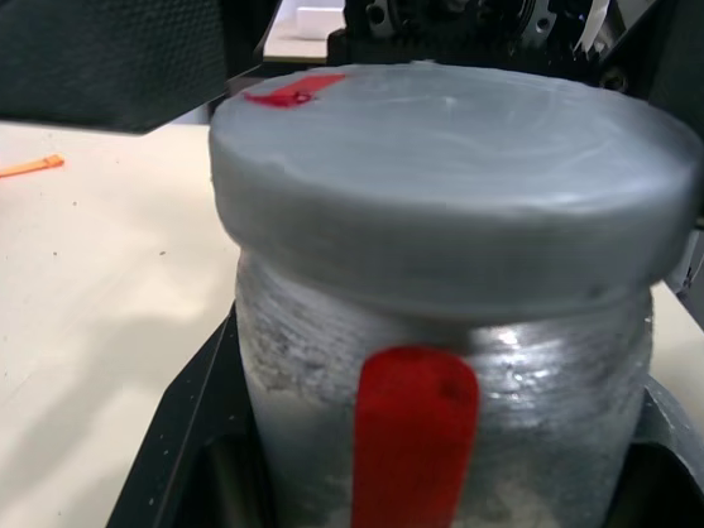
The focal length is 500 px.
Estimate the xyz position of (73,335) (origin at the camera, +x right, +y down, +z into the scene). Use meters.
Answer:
(-0.174, 0.045, 0.315)

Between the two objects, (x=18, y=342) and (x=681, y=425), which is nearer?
(x=681, y=425)

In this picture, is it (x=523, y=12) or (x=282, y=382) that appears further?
(x=523, y=12)

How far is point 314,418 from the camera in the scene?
0.186 ft

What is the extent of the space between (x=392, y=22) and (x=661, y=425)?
10.2 cm

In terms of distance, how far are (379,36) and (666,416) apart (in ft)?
0.333

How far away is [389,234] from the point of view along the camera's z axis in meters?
0.053

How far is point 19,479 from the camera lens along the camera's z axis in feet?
0.763

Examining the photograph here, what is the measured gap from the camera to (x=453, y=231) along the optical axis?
0.170 feet

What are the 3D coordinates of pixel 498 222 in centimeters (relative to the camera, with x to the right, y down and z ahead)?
(1.5, -0.4, 5.1)

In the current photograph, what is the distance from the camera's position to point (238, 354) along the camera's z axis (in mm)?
72

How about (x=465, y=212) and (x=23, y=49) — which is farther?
(x=23, y=49)

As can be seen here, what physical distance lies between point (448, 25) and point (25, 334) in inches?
12.60

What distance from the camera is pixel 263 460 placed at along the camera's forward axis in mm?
64

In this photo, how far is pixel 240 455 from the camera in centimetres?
6.2

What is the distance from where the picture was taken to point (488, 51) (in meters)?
0.114

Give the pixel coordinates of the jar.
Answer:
[454,456]

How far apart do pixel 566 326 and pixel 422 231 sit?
0.066 feet
